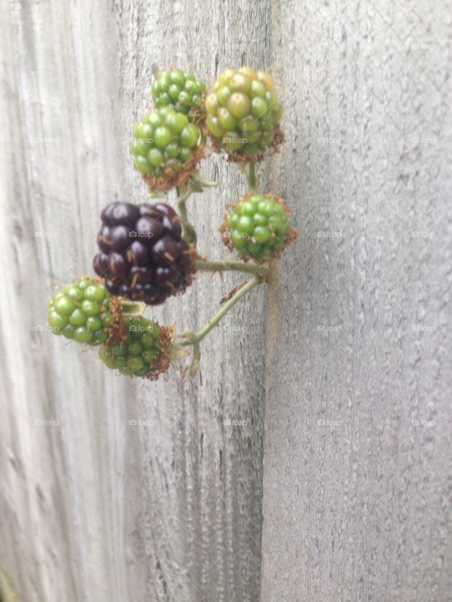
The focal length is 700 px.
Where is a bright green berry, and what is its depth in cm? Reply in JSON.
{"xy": [243, 111], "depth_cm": 12.8}
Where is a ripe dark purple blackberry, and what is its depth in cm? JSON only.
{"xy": [143, 252], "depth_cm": 12.8}
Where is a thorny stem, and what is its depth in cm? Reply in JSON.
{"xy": [221, 312], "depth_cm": 15.2}
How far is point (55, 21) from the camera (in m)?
0.202
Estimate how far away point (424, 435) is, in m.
0.148
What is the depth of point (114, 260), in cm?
12.7
